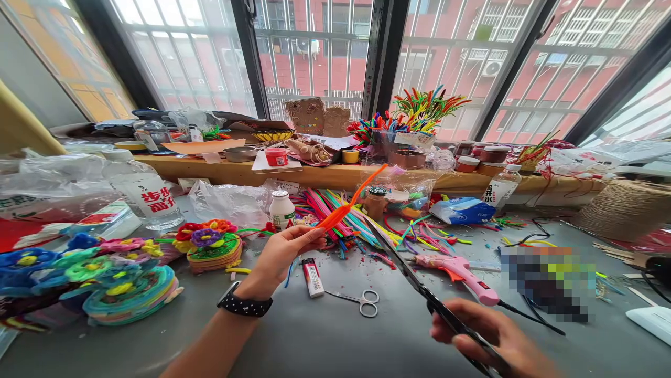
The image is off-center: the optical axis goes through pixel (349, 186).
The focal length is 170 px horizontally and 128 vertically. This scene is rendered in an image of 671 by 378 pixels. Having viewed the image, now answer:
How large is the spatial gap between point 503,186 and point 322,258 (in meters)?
0.573

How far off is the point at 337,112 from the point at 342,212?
100.7 centimetres

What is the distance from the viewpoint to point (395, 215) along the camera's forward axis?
0.506 m

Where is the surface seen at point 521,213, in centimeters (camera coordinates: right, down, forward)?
(61.8, 12.7, 59.8)

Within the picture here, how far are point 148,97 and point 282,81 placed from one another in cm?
83.7

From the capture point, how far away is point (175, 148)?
0.537m

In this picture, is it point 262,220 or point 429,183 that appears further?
point 429,183

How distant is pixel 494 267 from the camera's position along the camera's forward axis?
35.1 centimetres

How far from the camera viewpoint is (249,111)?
1110 millimetres

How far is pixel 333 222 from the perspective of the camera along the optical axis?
10.13 inches

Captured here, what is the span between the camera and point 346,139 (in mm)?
874

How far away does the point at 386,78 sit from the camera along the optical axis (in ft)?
2.944

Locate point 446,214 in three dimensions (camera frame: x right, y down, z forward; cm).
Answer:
(26.1, 10.0, 45.0)

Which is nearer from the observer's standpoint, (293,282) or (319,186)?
(293,282)

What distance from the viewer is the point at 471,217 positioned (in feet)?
1.525

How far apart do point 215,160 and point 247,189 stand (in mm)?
293

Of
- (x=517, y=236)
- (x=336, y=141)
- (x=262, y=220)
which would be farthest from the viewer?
(x=336, y=141)

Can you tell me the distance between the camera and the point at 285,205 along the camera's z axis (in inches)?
13.67

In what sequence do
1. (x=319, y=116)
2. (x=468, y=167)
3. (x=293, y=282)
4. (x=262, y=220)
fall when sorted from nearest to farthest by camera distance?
(x=293, y=282) → (x=262, y=220) → (x=468, y=167) → (x=319, y=116)

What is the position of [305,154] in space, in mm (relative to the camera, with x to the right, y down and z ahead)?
(-149, -141, 555)

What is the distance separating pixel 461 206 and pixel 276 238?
1.506 ft

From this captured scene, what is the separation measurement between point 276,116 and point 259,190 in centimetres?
92.2
